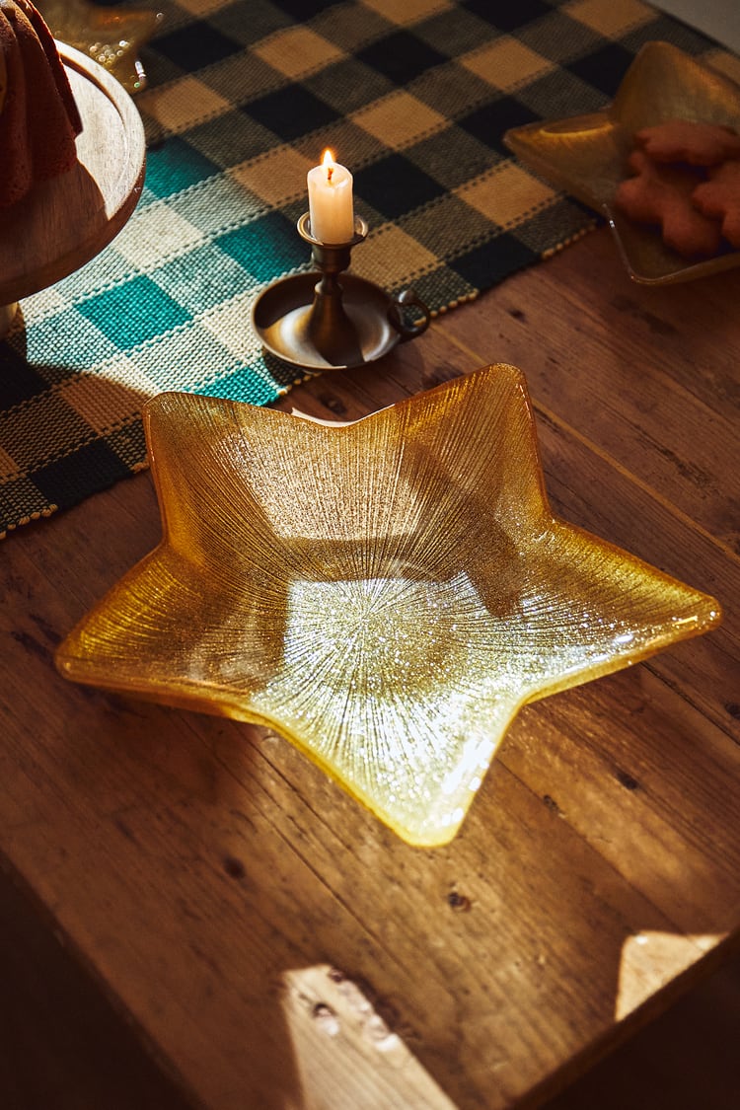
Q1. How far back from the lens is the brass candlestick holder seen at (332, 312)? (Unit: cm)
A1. 97.1

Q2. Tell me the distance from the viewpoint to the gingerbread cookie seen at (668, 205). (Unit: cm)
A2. 102.0

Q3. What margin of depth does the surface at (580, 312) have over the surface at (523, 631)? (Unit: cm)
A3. 21.6

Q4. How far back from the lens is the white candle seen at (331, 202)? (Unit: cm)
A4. 91.0

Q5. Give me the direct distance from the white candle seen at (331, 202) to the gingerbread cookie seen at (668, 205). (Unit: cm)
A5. 22.5

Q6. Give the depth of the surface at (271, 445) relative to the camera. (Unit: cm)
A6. 85.9

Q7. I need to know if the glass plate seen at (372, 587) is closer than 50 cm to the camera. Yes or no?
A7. No.

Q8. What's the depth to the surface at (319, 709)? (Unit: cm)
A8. 77.4

